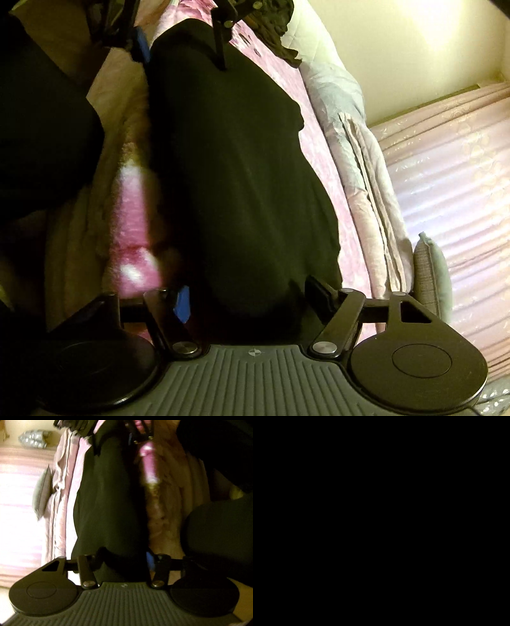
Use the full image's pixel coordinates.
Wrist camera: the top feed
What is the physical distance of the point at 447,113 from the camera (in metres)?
1.301

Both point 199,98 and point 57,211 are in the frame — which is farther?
point 57,211

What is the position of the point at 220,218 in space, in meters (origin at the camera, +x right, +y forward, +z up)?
(-0.015, 0.115, 0.000)

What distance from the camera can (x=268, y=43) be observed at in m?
0.682

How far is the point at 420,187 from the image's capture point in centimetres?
147.1

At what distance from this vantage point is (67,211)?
0.718 feet

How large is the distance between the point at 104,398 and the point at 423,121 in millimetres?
2150

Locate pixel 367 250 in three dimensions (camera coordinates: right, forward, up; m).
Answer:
(0.352, 0.683, -0.092)

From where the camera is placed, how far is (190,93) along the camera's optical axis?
0.443 feet

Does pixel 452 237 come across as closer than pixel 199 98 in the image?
No

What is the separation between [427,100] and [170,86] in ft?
7.288

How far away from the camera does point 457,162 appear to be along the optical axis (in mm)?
1269

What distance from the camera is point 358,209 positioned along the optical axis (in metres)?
0.721

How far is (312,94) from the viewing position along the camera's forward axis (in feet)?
3.012

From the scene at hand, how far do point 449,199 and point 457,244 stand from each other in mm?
323

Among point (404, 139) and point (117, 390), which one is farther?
point (404, 139)

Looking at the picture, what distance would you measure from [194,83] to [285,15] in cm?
98.3
